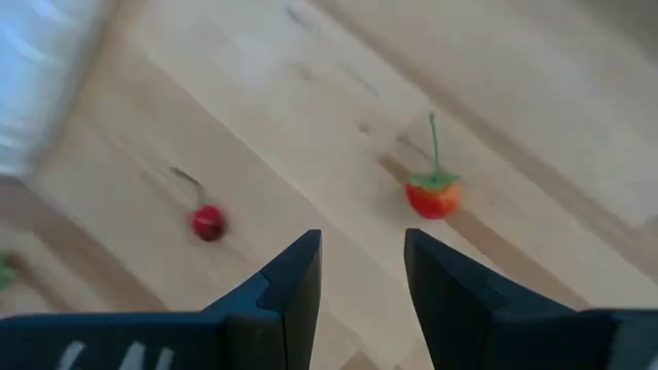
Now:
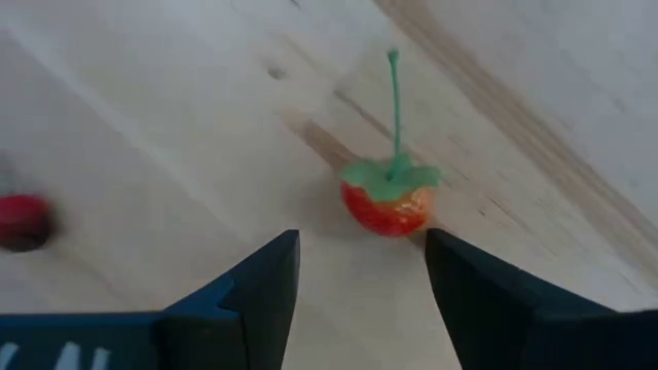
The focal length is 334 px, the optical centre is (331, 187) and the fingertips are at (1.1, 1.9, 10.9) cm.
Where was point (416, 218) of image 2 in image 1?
[450, 205]
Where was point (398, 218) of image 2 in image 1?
[439, 205]
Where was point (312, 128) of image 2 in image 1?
[387, 160]
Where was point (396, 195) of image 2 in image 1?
[438, 189]
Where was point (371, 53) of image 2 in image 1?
[419, 116]
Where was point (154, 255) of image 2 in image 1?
[285, 241]
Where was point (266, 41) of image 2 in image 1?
[354, 112]
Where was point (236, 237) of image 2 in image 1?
[336, 227]
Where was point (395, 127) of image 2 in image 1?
[435, 155]
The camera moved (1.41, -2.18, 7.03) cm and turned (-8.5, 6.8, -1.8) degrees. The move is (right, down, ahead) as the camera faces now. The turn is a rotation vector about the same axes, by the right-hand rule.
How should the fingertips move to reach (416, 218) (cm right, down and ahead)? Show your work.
Match in image 1: (450, 205)
Lens distortion: small
With the camera's turn undone = (450, 205) rotated by (8.5, -6.8, 1.8) degrees = (407, 159)
Parallax in y = 159 − 218 = -59 px
Pixels from centre = 159 − 187 = -28 px
Depth = (focal length × move down − pixels from centre × move ahead) ÷ parallax = (334 × (-2.18) − (-28) × 7.03) ÷ (-59) = (-728.12 − (-196.84)) ÷ (-59) = -531.28 ÷ (-59) = 9.0 cm
Right of the camera = (x − centre x) × depth ÷ focal length = (416 − 331) × 9.0 ÷ 334 = 2.3 cm
Down from the camera = (y − centre y) × depth ÷ focal length = (218 − 187) × 9.0 ÷ 334 = 0.8 cm
Offset = (right, down, depth) − fingertips = (2.3, 0.8, 9.0) − (1.1, 1.9, 10.9) = (1.2, -1.1, -1.9) cm
Is that point where the fingertips would close? maybe
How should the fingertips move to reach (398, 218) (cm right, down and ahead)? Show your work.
Match in image 1: (439, 205)
Lens distortion: small
With the camera's turn undone = (439, 205) rotated by (8.5, -6.8, 1.8) degrees = (397, 158)
Parallax in y = 158 − 218 = -60 px
Pixels from centre = 158 − 187 = -29 px
Depth = (focal length × move down − pixels from centre × move ahead) ÷ parallax = (334 × (-2.18) − (-29) × 7.03) ÷ (-60) = (-728.12 − (-203.87)) ÷ (-60) = -524.25 ÷ (-60) = 8.7 cm
Right of the camera = (x − centre x) × depth ÷ focal length = (398 − 331) × 8.7 ÷ 334 = 1.7 cm
Down from the camera = (y − centre y) × depth ÷ focal length = (218 − 187) × 8.7 ÷ 334 = 0.8 cm
Offset = (right, down, depth) − fingertips = (1.7, 0.8, 8.7) − (1.1, 1.9, 10.9) = (0.6, -1.1, -2.2) cm
Is that point where the fingertips would close? maybe
